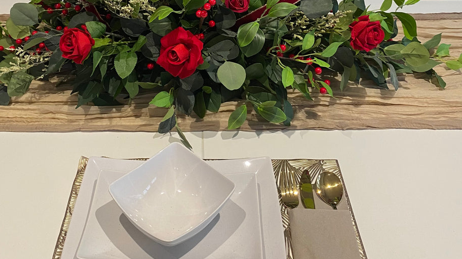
The beige cloth napkin @ x=327, y=256 to the white square bowl @ x=172, y=195, how far?
22.5 centimetres
What depth does the camera see the beige cloth napkin @ x=327, y=256 at?
105.7 centimetres
Is the white square bowl @ x=172, y=195 small enough across to fit a 22 centimetres opening? Answer yes or no.
yes
